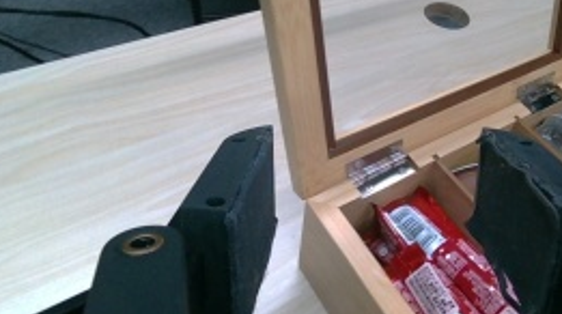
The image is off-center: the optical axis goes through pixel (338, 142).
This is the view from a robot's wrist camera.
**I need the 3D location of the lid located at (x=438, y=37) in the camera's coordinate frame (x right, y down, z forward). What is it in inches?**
[2.2, -2.3, 10.2]

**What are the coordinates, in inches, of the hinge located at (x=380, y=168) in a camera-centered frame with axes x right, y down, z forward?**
[0.9, 0.6, 10.1]

